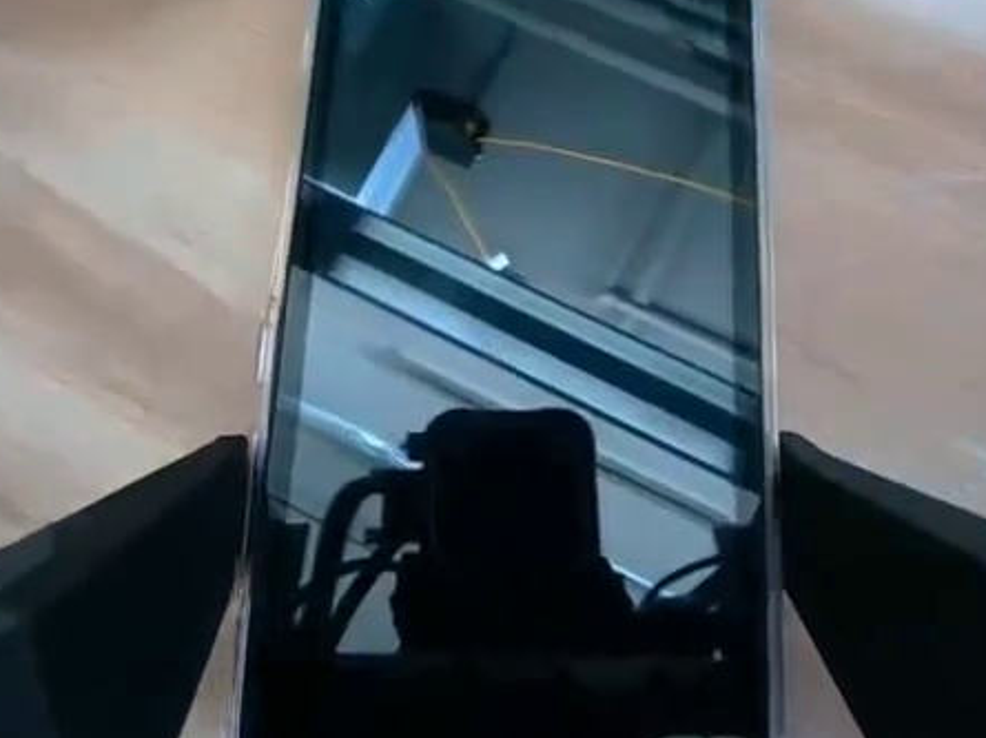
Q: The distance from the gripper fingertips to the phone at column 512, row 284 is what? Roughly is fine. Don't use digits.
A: Three centimetres
